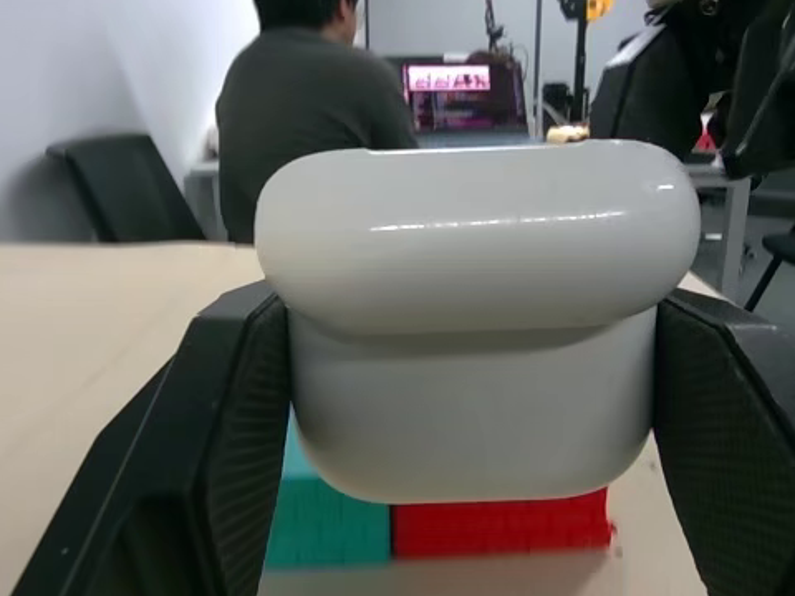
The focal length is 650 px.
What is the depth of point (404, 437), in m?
0.087
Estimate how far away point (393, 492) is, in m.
0.091
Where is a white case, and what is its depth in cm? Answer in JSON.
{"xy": [476, 305], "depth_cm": 7.7}
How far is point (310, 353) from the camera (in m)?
0.086
